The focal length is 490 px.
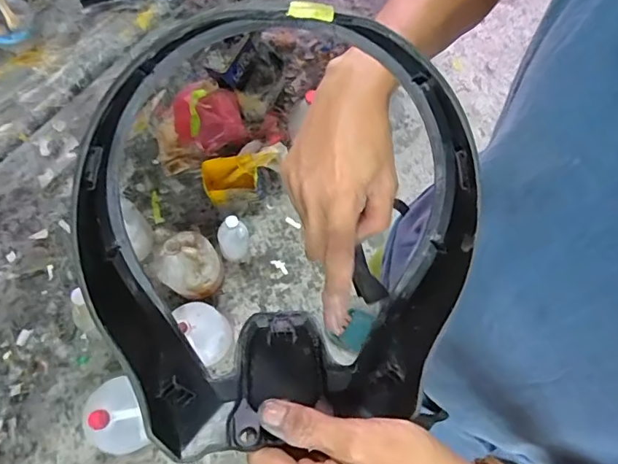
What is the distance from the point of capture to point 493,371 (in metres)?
0.344

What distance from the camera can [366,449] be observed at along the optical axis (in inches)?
10.50

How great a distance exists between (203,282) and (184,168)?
399 mm

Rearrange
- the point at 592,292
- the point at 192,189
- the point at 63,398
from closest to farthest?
the point at 592,292, the point at 63,398, the point at 192,189

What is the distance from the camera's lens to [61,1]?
0.834 meters

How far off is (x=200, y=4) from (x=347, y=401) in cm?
78.8

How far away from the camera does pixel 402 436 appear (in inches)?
10.79

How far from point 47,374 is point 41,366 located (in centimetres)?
2.8

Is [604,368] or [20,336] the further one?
[20,336]

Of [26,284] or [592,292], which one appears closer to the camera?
[592,292]

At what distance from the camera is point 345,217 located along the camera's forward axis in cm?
32.0

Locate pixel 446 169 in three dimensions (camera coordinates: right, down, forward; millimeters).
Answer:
(82, -37, 289)

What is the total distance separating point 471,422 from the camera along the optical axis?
0.413 m

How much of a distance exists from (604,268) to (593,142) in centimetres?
6.5

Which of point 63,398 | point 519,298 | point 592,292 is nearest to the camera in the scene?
point 592,292

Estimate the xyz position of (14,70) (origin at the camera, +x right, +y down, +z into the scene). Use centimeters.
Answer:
(-47.1, -25.9, 78.4)

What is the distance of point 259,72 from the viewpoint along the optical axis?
148.5 centimetres

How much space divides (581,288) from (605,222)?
0.130ft

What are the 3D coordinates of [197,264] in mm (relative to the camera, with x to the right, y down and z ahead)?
(-285, 82, 1249)

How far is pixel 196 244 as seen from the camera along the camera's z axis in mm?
1250

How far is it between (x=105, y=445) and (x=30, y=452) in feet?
1.231

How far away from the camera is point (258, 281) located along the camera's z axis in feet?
4.605
